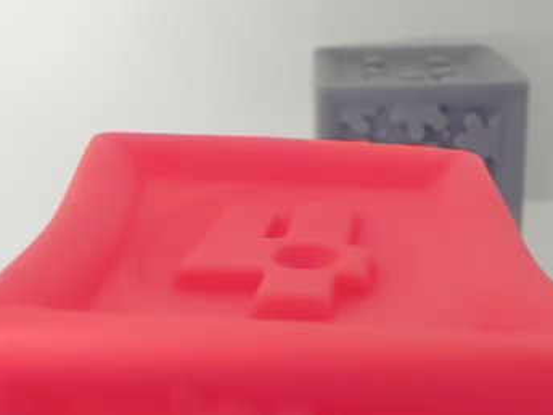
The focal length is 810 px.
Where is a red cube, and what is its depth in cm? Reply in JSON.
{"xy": [148, 407], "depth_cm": 7.0}
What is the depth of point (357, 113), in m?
0.211
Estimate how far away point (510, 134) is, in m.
0.211
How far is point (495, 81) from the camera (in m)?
0.207
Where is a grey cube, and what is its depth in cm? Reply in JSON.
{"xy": [460, 97], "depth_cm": 20.9}
